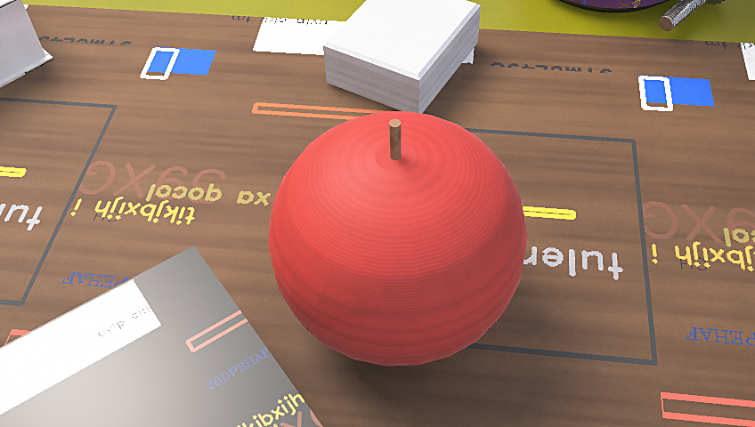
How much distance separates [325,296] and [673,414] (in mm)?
93

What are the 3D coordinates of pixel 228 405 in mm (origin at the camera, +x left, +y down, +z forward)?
(32, 42, 180)

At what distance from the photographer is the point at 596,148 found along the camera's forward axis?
0.861 feet

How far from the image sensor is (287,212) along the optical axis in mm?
188

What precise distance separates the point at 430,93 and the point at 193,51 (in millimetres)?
90

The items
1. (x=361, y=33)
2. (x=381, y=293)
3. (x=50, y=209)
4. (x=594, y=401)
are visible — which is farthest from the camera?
(x=361, y=33)

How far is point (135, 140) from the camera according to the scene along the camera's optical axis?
0.890ft

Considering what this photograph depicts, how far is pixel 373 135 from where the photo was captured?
0.19m

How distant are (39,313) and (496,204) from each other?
13.1 centimetres

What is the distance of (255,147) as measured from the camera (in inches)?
10.53

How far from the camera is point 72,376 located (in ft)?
0.61

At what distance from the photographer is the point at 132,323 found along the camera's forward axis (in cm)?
19.4

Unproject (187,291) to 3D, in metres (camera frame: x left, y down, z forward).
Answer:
(0.046, 0.019, 0.200)

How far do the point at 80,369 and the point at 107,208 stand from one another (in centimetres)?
7.7

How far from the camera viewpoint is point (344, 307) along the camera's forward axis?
180mm

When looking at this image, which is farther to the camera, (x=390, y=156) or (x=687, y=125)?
(x=687, y=125)

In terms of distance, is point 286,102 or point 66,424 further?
point 286,102
